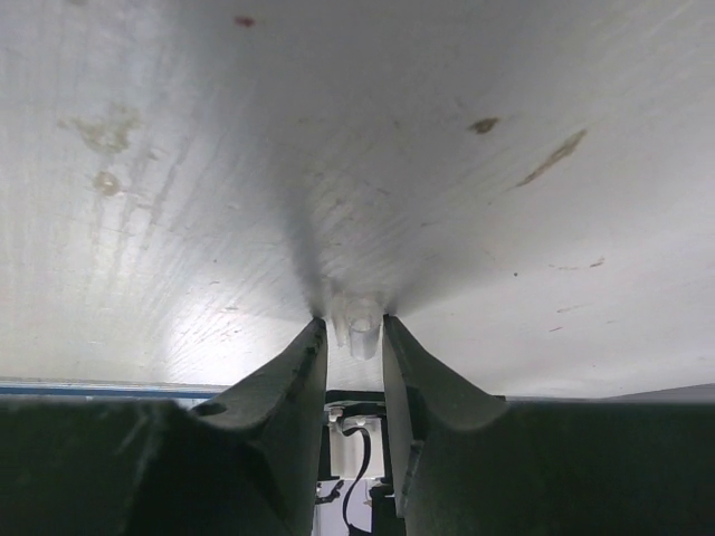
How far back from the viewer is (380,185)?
0.076 metres

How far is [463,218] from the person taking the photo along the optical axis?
3.47 inches

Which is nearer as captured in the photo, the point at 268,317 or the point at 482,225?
the point at 482,225

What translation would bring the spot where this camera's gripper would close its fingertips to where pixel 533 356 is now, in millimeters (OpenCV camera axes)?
(96, 29, 86)

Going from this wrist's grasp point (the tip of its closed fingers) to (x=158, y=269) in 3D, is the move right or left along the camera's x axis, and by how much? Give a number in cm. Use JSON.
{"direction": "left", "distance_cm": 4.6}

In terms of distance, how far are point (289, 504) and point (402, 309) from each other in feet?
0.265

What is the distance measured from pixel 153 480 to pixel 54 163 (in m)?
0.056

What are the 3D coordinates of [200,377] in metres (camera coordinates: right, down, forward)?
(-0.086, 0.058, 0.235)

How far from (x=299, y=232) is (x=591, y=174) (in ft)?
0.182

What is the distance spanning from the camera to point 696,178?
0.079 m

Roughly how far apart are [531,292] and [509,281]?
0.56 inches

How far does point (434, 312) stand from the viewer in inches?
5.78

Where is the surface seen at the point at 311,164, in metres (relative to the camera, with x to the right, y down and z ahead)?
(-0.008, -0.017, 0.069)

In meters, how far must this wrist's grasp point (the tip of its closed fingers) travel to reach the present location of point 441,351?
0.073

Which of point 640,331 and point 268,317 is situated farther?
point 640,331

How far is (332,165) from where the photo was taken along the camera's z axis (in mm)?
69

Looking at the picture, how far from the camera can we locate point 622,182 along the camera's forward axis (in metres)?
0.079

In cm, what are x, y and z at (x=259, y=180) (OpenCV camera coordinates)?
(-1.6, -1.5, 7.2)

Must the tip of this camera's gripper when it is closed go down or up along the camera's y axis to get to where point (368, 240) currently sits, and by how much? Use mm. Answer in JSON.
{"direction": "up", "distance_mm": 24}

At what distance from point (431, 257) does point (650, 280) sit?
0.075 meters

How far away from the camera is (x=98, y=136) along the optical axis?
2.37 inches

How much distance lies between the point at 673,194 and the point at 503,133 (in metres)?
0.044

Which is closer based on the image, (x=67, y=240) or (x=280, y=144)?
(x=280, y=144)

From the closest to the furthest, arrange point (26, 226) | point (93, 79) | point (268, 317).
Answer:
1. point (93, 79)
2. point (26, 226)
3. point (268, 317)

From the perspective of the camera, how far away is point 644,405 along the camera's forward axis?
0.112 feet

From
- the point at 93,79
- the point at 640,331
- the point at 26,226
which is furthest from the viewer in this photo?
the point at 640,331

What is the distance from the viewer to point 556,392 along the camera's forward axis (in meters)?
0.418
